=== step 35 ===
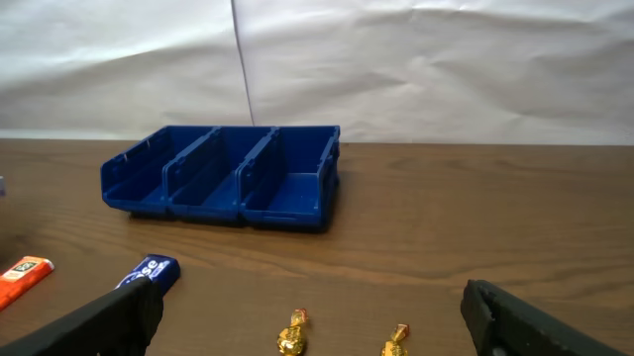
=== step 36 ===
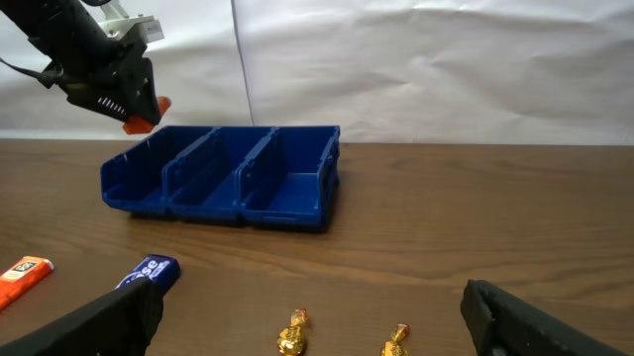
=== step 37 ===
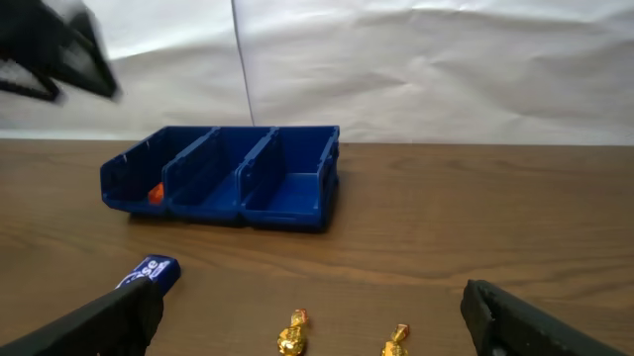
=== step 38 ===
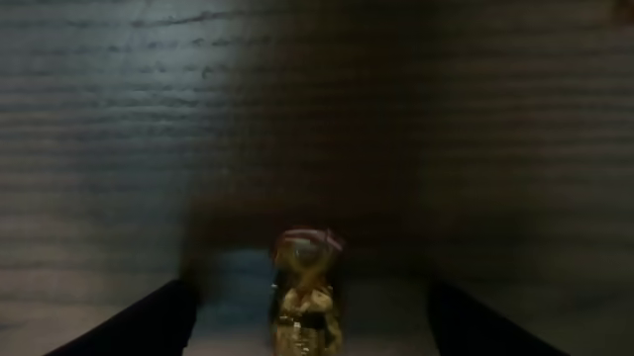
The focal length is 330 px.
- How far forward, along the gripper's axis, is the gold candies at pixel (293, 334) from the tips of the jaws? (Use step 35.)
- 9.8 cm
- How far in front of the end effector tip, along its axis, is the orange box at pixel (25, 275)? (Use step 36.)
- 17.6 cm
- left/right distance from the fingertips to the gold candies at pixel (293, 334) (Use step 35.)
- 2.0 cm to the left
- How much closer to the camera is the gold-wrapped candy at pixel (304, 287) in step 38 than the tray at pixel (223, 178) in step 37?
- 42.2 cm
